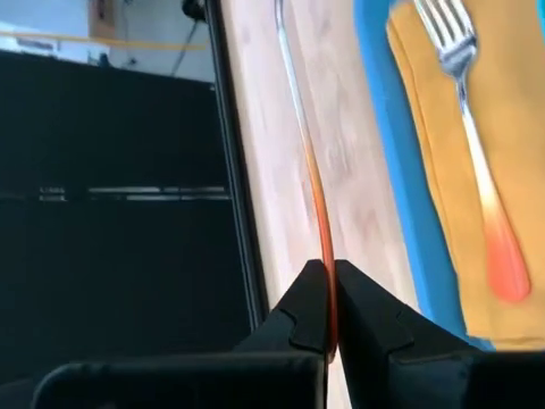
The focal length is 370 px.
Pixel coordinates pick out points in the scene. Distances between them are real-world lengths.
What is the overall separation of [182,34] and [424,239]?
3.608m

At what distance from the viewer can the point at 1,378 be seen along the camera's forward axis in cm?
160.2

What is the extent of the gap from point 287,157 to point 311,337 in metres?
0.357

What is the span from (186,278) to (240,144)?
169.4 cm

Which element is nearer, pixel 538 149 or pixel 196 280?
pixel 538 149

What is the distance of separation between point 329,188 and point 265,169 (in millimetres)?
130

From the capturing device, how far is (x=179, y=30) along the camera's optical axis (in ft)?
11.158

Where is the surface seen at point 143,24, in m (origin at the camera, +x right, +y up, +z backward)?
(-1.314, 1.841, -3.817)

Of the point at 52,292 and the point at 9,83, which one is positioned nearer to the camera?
the point at 52,292

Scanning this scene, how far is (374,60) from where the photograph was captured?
26.8 centimetres

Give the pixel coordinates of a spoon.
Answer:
[325, 242]

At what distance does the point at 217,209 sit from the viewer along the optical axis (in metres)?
2.281

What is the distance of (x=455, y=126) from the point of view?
0.717 feet

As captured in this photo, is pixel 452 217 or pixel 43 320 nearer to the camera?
pixel 452 217

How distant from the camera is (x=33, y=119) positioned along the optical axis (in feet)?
6.504

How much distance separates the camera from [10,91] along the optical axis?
198.2 cm

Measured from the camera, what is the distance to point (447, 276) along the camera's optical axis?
225 millimetres

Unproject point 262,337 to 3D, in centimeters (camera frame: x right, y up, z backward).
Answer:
(-0.2, -2.3, -6.3)
